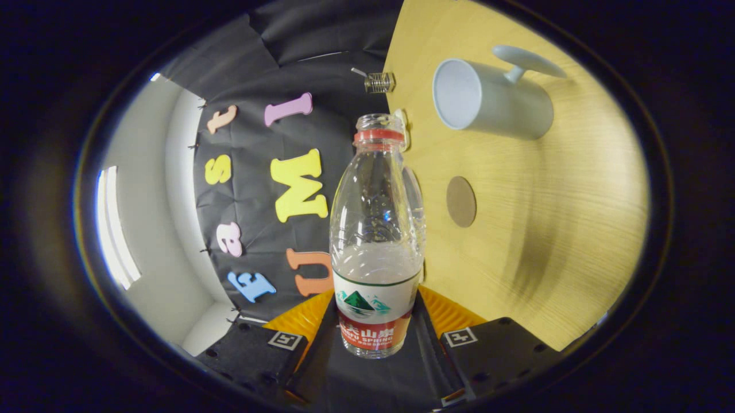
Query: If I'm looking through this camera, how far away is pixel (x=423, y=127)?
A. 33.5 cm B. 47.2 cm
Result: B
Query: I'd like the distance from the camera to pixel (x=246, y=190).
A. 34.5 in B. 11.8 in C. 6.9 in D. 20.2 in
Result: A
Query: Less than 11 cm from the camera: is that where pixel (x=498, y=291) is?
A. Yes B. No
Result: B
